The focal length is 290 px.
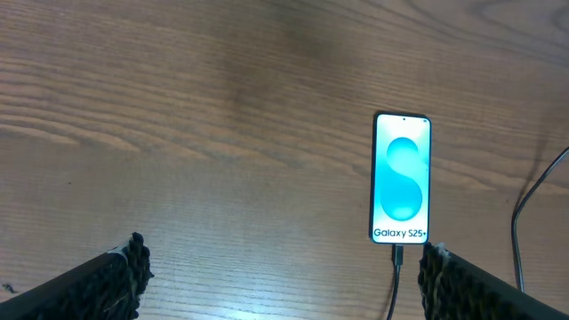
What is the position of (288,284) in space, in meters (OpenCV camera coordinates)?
(0.002, 0.141, 0.327)

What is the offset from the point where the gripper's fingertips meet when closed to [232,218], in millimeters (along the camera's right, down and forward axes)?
(-59, 30, 226)

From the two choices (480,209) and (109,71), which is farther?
(480,209)

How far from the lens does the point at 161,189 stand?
30.9cm

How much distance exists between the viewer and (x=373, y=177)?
350 mm

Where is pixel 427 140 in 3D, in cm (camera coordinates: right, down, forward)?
(17.5, -2.6, 35.9)

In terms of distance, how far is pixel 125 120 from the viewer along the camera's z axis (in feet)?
1.00

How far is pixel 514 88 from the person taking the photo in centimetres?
39.9

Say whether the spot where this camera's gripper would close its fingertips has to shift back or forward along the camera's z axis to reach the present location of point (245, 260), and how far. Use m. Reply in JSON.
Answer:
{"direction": "forward", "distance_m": 0.225}

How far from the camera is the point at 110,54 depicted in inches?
12.10

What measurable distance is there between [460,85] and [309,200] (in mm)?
256

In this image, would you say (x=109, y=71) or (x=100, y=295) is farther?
(x=109, y=71)

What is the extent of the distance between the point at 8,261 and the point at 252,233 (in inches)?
9.40

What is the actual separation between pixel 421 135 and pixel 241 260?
0.26 meters

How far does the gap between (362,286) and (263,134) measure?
0.21 metres

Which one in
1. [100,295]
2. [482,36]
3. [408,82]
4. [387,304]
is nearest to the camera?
[100,295]

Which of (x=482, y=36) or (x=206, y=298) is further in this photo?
(x=482, y=36)

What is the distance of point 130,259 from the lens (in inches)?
3.50

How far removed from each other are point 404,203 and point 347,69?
177 millimetres

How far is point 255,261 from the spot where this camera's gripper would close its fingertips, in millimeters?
243

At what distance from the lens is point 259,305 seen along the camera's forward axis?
32.0cm

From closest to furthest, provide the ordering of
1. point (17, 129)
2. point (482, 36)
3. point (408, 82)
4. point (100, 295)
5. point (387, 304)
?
point (100, 295), point (17, 129), point (387, 304), point (408, 82), point (482, 36)

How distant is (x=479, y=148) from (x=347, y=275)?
0.802ft

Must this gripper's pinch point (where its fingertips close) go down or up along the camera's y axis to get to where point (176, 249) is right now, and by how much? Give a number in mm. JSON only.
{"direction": "down", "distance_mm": 61}

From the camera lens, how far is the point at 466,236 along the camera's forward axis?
0.37m

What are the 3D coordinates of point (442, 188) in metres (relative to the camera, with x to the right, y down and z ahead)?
(0.200, 0.035, 0.370)

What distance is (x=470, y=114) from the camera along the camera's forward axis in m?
0.38
